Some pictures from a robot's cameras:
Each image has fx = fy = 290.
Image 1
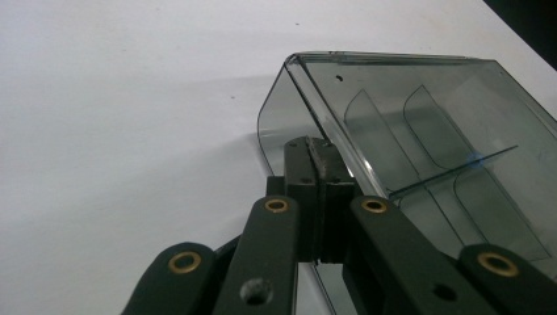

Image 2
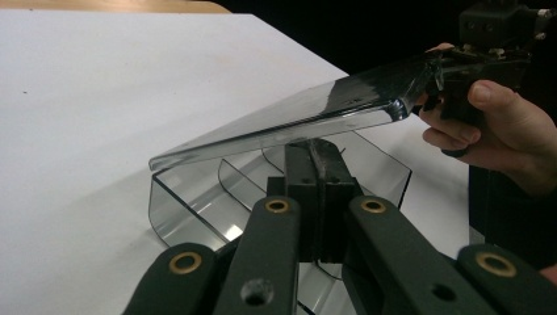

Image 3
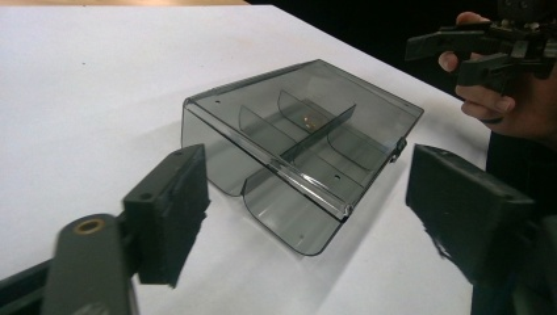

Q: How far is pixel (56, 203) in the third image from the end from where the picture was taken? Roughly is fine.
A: ~97 mm.
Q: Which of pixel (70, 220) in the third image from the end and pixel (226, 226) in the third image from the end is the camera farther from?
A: Pixel (226, 226) in the third image from the end.
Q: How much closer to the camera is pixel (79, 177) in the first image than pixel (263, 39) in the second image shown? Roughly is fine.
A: 411 mm.
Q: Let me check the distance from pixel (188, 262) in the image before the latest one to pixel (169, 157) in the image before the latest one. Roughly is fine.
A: ~104 mm.
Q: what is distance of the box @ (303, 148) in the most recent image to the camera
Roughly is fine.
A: ~236 mm.
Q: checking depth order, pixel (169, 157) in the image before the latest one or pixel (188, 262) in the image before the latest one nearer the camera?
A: Pixel (188, 262) in the image before the latest one.
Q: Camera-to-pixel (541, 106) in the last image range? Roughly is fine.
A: ~308 mm.
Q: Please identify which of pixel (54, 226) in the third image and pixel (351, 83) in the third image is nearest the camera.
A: Pixel (54, 226) in the third image.
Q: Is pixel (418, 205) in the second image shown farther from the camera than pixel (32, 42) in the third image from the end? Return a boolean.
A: True
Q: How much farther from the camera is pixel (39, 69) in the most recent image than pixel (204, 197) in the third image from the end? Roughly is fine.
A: 117 mm.
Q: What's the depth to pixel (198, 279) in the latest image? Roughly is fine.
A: ~145 mm.
